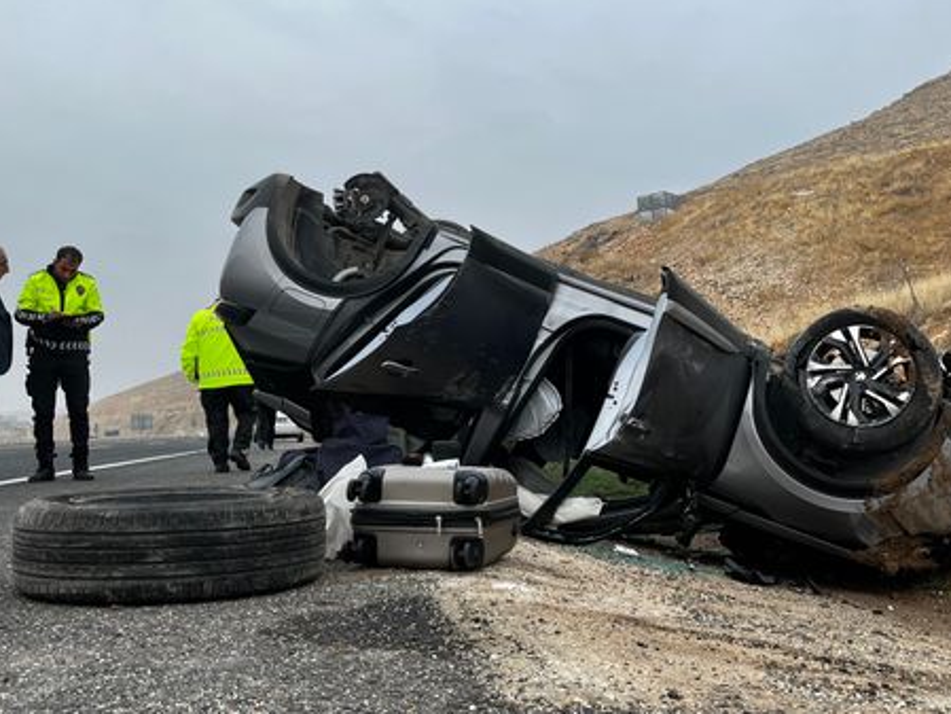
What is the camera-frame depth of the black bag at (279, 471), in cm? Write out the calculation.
Edge pixels: (250, 478), (319, 482)
True size across the view ≈ 30.2 cm
Size in pixels = √((319 − 250)² + (482 − 478)²) = 69 px
Focal length ≈ 1120 px
Depth = focal length × true size / size in pixels = 1120 × 30.2 / 69 = 490.2 cm
